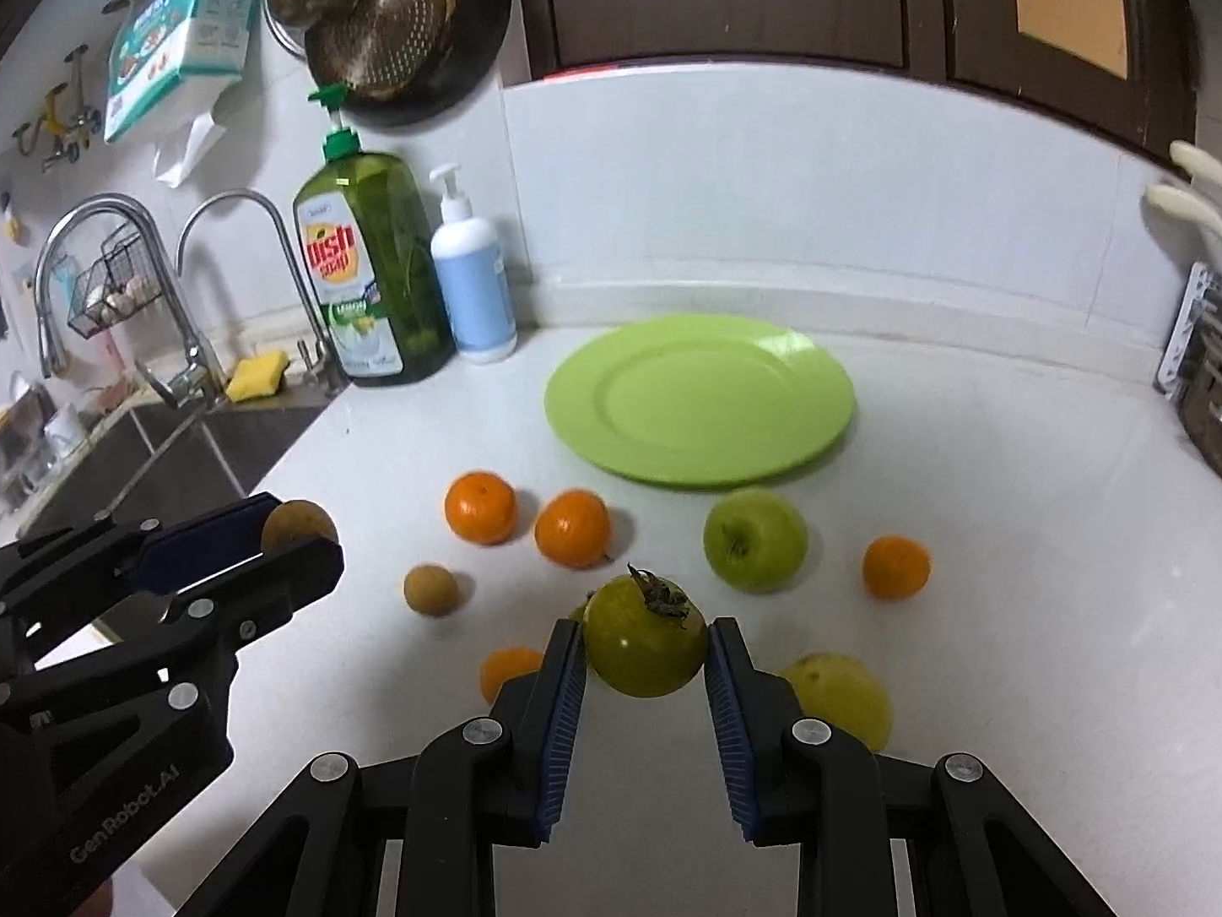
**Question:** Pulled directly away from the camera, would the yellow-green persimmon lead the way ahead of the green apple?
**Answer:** no

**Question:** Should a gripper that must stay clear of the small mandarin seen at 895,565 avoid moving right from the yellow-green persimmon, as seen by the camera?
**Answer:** yes

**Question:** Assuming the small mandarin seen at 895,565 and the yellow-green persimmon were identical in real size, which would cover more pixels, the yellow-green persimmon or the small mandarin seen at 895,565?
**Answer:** the yellow-green persimmon

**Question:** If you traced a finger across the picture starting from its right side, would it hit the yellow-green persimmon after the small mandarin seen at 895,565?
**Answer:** yes

